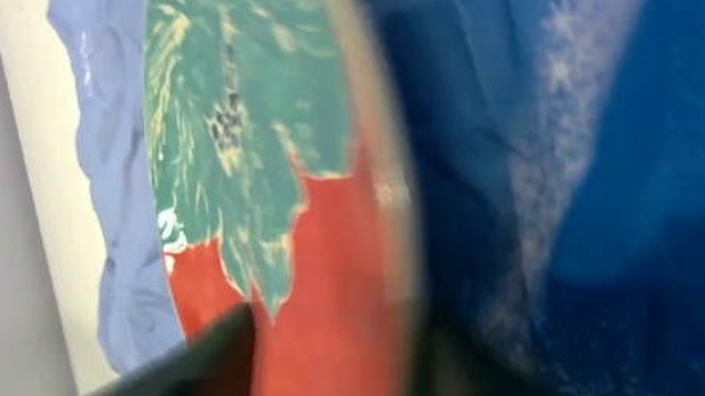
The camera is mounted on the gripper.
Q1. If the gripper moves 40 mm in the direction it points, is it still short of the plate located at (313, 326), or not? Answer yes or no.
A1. no

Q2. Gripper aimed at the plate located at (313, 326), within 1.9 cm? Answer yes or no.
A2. no

